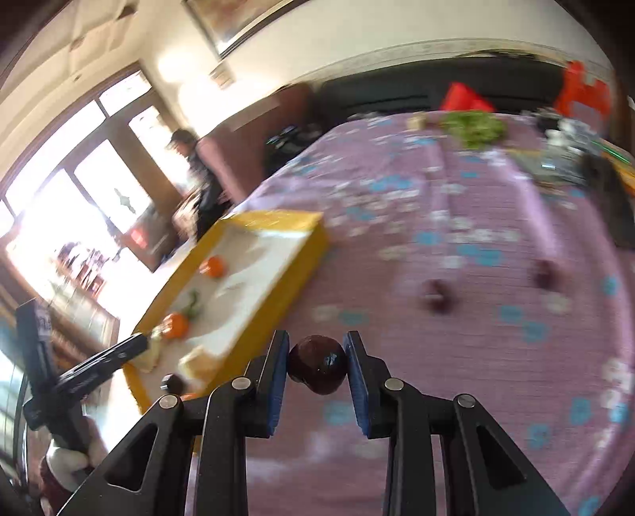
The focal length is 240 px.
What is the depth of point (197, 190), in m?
2.529
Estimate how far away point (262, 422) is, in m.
0.065
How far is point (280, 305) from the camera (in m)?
0.246
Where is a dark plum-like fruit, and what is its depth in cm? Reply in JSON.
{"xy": [317, 368], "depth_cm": 9.9}
